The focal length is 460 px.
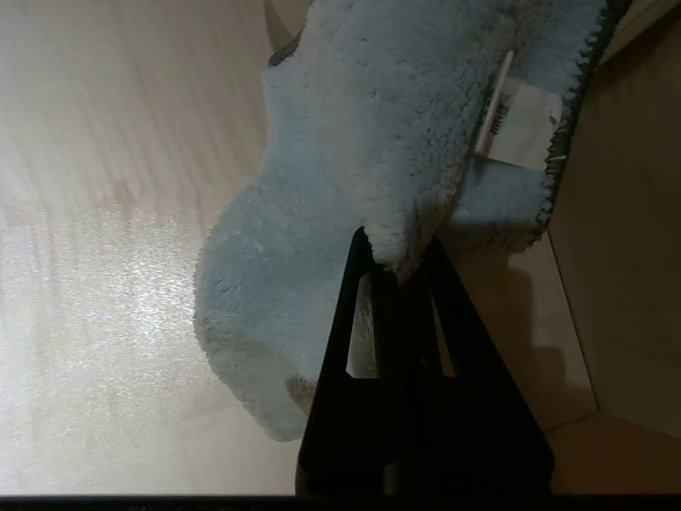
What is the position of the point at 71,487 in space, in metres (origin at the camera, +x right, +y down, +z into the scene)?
(-0.152, 0.131, 0.266)

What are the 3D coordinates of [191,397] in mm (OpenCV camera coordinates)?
(-89, 84, 278)

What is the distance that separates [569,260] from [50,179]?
324 millimetres

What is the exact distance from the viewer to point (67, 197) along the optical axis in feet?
0.941

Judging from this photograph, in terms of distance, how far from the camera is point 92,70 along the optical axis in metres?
0.297

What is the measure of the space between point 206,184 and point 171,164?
2.5cm

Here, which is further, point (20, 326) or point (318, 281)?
point (20, 326)

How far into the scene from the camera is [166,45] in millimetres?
304

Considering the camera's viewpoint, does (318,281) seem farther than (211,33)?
No

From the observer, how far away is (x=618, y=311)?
0.251m

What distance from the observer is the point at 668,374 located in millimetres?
226

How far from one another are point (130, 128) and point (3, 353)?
151 mm

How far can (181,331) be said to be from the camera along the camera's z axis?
0.282 metres

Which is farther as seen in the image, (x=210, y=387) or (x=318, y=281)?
(x=210, y=387)

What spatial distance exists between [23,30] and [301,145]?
10.05 inches

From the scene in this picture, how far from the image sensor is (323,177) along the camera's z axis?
0.152 meters

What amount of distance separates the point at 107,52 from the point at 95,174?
80mm

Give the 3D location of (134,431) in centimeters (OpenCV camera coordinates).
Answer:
(-12.0, 10.2, 27.3)

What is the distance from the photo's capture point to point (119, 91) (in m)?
0.297

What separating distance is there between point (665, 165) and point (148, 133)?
0.932 feet

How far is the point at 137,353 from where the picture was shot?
279 mm
